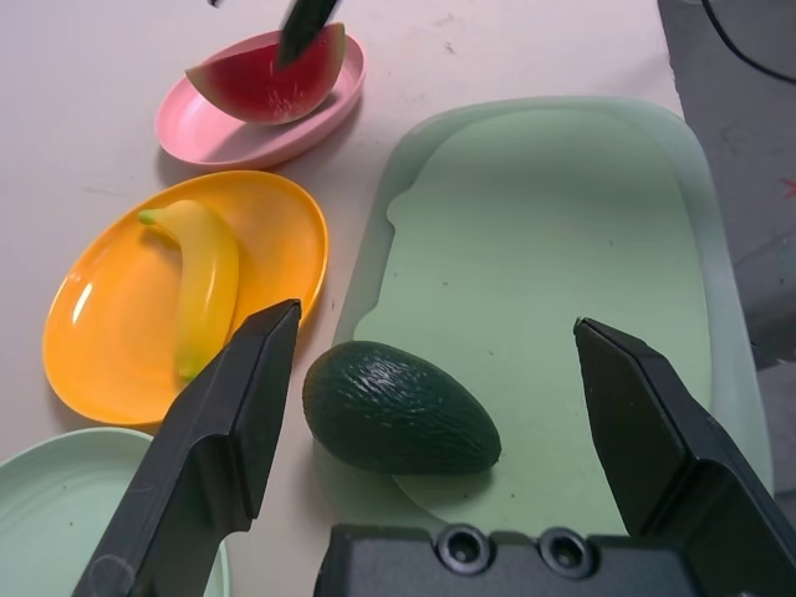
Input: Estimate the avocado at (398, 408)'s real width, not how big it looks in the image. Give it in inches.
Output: roughly 2.0 inches
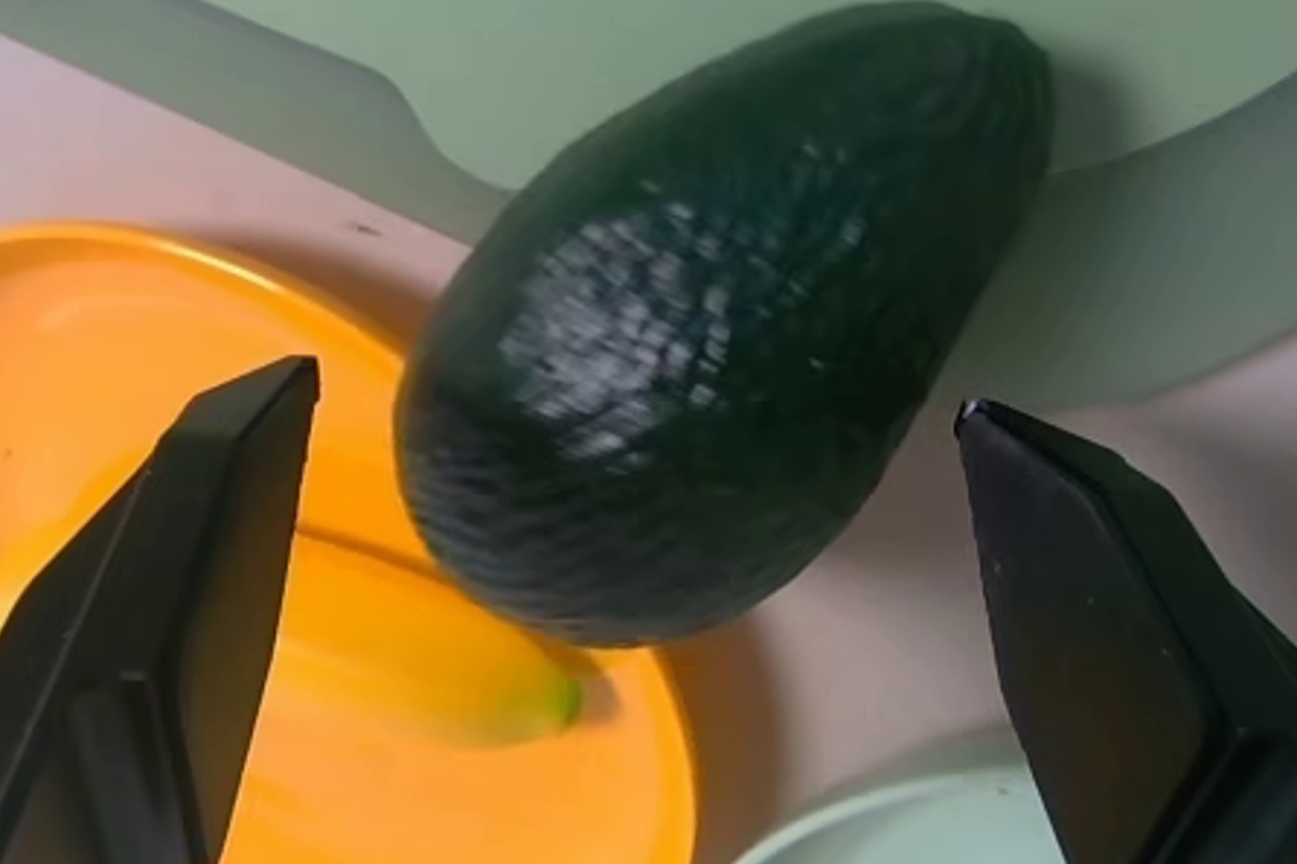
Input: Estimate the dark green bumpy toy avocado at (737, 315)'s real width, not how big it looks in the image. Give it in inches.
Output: roughly 2.0 inches
